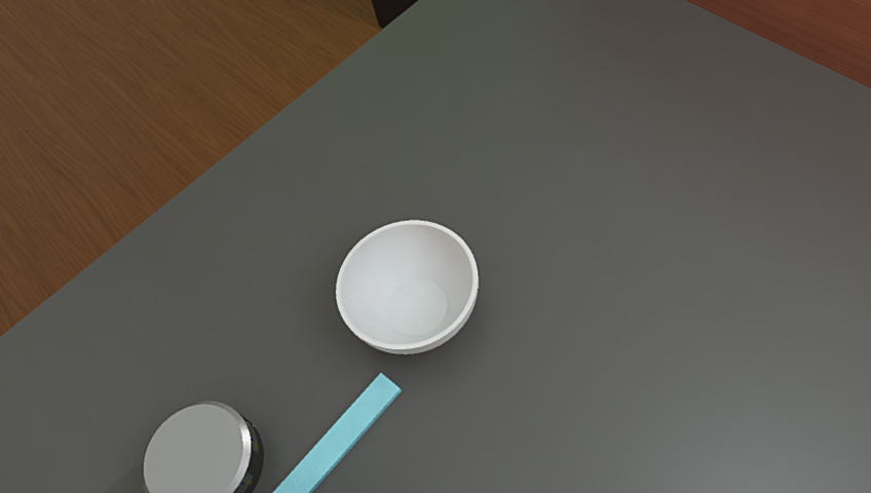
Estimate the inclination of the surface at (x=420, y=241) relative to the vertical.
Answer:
25 degrees.
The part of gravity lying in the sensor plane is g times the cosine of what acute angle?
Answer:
59 degrees.
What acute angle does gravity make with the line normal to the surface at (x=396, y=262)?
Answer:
48 degrees.
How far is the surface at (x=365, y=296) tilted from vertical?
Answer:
39 degrees.
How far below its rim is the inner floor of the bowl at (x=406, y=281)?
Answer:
4.6 centimeters.
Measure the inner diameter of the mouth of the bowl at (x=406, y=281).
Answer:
10.5 centimeters.
